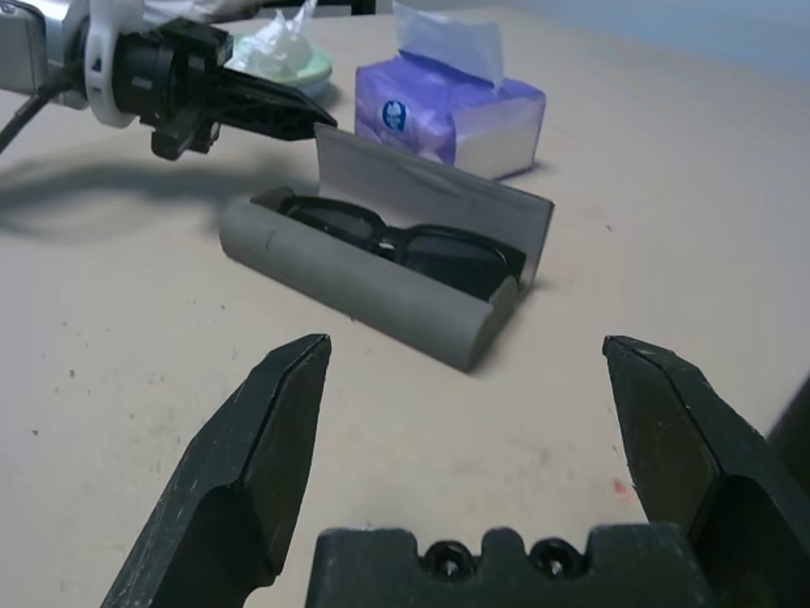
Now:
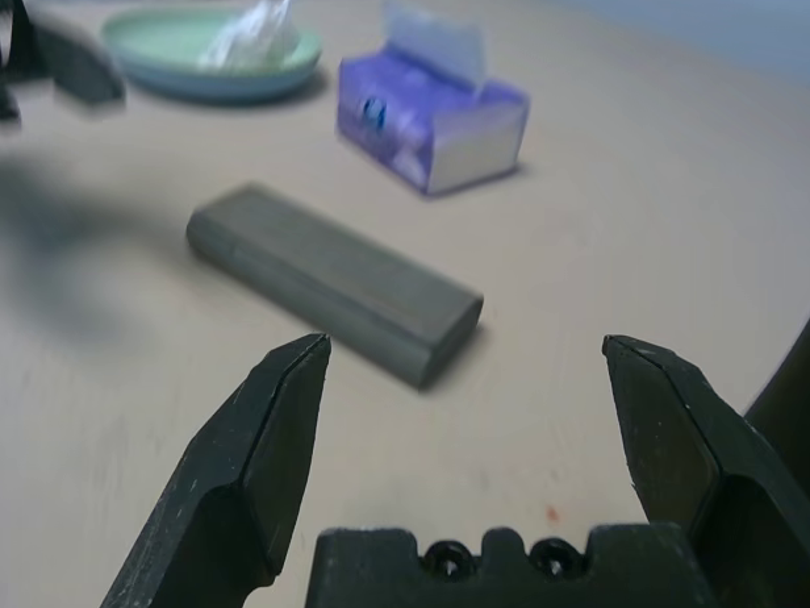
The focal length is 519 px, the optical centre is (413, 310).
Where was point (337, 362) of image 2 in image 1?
[375, 351]
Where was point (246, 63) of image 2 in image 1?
[264, 75]
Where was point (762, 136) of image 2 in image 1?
[774, 125]
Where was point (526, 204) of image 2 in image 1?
[548, 198]
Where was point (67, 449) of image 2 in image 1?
[121, 444]
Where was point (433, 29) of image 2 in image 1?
[448, 31]
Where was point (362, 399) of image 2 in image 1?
[406, 387]
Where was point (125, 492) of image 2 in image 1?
hidden
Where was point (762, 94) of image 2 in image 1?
[769, 86]
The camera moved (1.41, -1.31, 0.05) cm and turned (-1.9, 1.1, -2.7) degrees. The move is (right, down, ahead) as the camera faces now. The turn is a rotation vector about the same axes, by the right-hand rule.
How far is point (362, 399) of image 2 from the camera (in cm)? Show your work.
In image 1: (406, 387)
Lens distortion: small
Corrected for the turn = (406, 387) rotated by (1.9, -1.1, 2.7) degrees = (393, 369)
Shift in x = 393 - 362 = 31 px
Pixels from centre = 393 - 413 = -20 px
Depth = (focal length · move right - pixels from centre · move ahead) / shift = (519 · 1.41 - (-20) · 0.05) / 31 = (731.79 - (-1)) / 31 = 732.79 / 31 = 23.6 cm
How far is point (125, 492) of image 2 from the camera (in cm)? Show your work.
In image 1: hidden, so can't triangulate
Depth ≈ 18.0 cm
